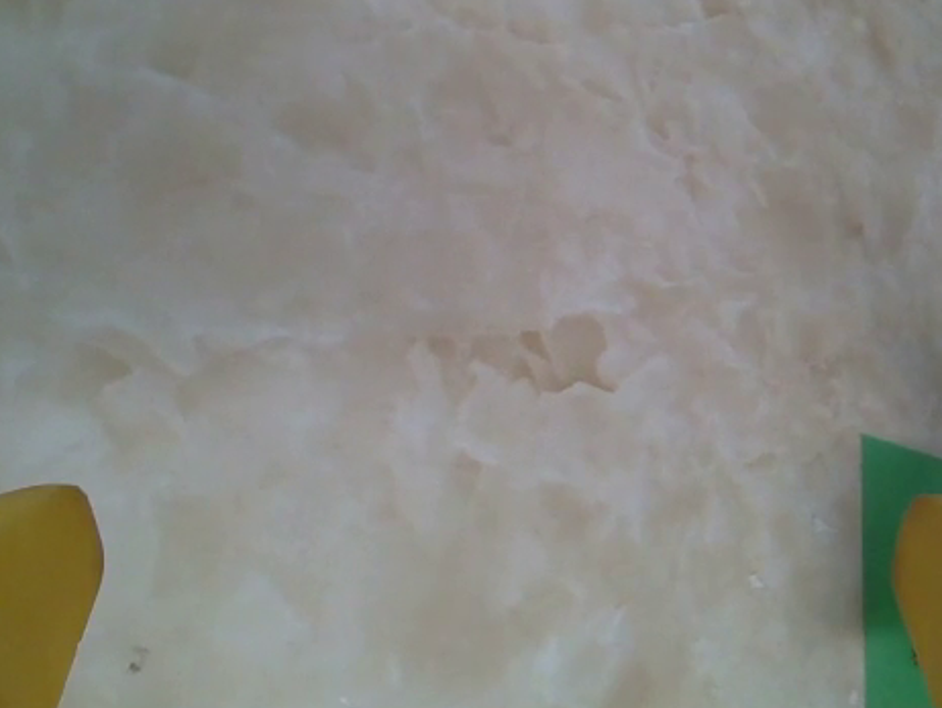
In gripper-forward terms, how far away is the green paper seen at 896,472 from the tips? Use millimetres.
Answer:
Around 236 millimetres
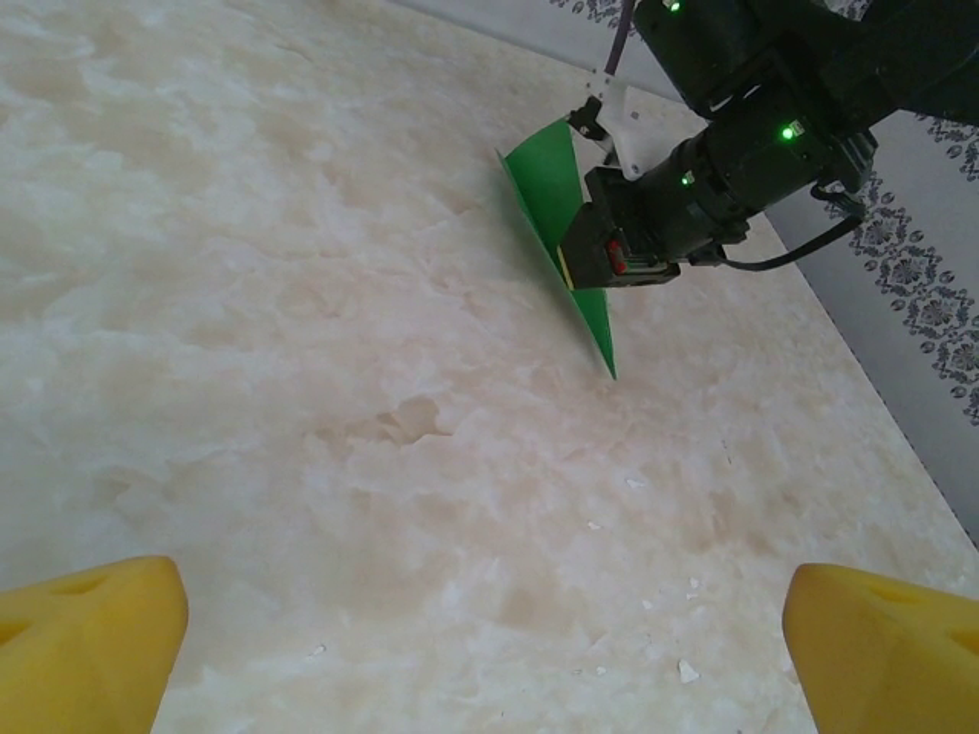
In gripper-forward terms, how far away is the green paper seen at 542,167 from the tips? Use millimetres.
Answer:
Around 412 millimetres
